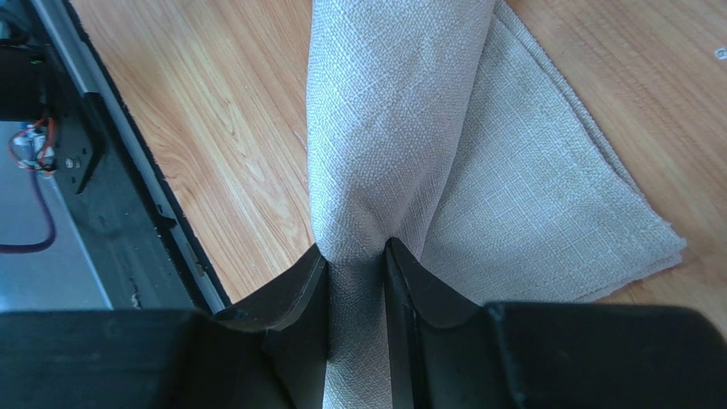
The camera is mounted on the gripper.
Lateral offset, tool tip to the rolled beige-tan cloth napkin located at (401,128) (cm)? 1.4 cm right
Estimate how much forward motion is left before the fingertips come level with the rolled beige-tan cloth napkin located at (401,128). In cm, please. 0.9 cm
